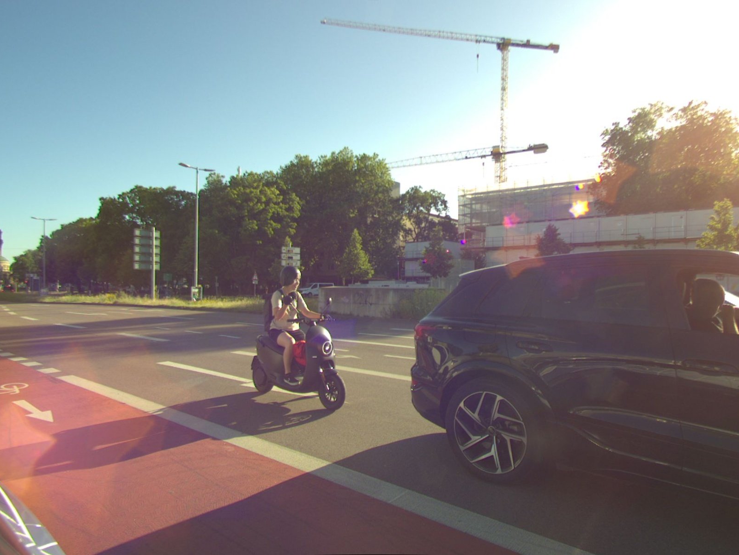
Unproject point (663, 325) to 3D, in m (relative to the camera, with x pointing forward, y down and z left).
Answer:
(2.74, 0.28, -1.76)

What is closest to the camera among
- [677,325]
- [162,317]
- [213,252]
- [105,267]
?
[677,325]

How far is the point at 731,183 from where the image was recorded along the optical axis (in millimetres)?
49984

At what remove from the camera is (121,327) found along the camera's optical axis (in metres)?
16.5

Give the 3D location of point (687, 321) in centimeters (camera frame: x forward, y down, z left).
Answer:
(263, 24, -183)

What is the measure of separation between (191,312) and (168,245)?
56390 millimetres

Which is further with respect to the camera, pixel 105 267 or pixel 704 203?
pixel 105 267

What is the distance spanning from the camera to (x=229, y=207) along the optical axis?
6476 centimetres

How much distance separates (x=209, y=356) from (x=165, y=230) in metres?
76.9

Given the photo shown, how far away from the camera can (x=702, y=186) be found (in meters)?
57.0

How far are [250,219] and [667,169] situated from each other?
164 ft

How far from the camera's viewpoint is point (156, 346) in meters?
11.2

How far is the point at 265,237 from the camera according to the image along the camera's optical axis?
63.5 m

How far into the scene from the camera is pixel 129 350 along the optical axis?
10.7 meters

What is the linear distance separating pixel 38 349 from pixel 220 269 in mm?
60019

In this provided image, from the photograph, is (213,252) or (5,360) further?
(213,252)

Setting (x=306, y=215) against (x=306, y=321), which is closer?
(x=306, y=321)

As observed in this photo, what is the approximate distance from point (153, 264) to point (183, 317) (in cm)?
1396

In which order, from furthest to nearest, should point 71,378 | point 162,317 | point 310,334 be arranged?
point 162,317 → point 71,378 → point 310,334

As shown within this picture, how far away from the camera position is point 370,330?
45.3 feet

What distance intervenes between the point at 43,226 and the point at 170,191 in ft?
97.5

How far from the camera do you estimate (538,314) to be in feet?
10.6

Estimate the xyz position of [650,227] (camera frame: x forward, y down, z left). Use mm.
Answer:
(43374, -4599, -26657)
